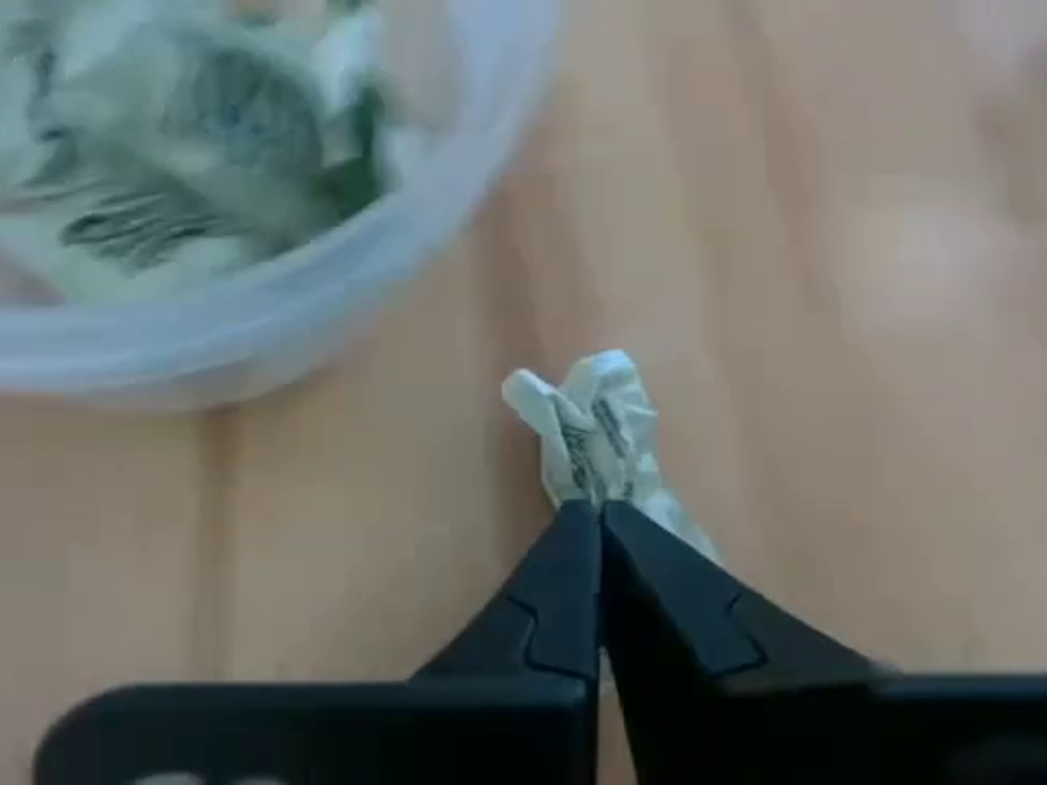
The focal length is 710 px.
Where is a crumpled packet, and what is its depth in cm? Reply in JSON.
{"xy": [590, 426], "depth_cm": 11.3}
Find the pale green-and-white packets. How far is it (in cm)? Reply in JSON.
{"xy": [193, 121], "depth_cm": 9.7}
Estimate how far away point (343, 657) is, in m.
0.102
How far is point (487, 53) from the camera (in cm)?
8.9
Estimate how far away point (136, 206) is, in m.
0.097
